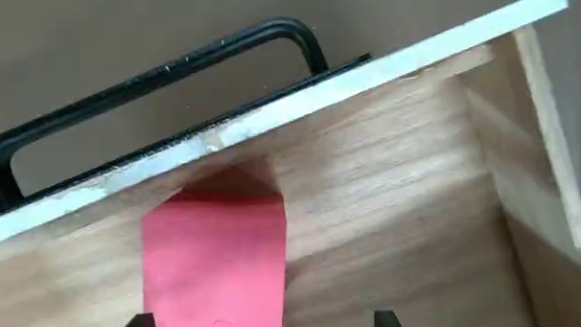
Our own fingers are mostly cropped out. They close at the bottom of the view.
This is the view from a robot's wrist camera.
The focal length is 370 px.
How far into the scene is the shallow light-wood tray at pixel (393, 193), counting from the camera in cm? about 20.8 cm
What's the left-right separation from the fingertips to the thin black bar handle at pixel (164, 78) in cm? 4.6 cm to the left
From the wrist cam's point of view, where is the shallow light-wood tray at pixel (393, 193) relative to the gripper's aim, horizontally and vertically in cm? 6.7 cm to the right; 4.3 cm up
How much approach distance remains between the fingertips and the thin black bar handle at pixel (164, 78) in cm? about 1.8 cm
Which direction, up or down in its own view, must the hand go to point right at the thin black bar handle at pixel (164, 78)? up
